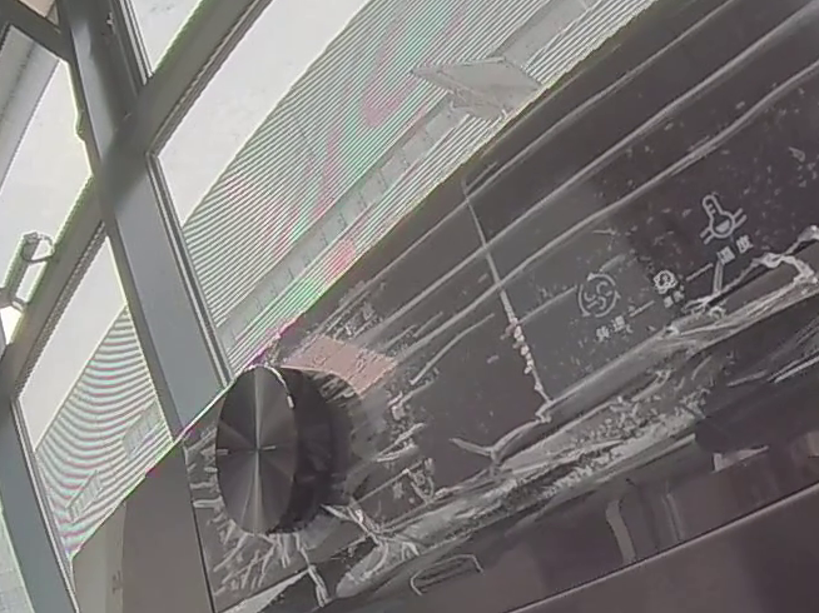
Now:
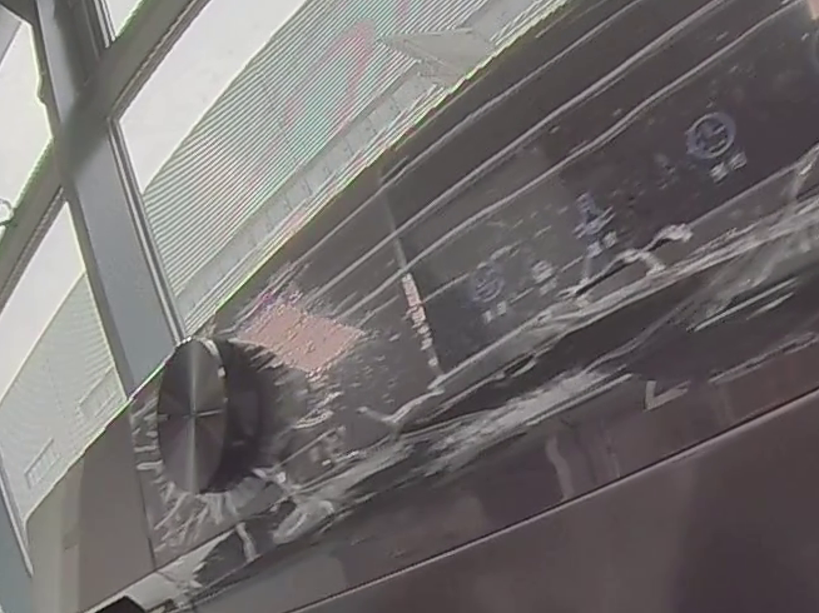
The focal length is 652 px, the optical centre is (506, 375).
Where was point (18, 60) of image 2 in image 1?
[56, 98]
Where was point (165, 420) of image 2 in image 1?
[226, 455]
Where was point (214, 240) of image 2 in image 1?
[253, 275]
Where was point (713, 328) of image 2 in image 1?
out of view
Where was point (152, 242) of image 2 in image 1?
[193, 276]
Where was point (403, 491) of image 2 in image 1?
[502, 527]
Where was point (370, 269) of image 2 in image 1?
[457, 287]
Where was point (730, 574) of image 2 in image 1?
out of view
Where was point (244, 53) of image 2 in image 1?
[281, 86]
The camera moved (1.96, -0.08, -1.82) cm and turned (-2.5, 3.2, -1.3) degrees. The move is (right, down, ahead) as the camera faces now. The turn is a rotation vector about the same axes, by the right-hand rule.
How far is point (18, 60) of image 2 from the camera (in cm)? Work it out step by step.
Same point in image 1: (56, 98)
Lens distortion: too large to triangulate
Depth ~ 171.6 cm
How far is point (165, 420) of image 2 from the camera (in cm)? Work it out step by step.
Same point in image 1: (226, 455)
Lens distortion: too large to triangulate
Depth ~ 24.2 cm
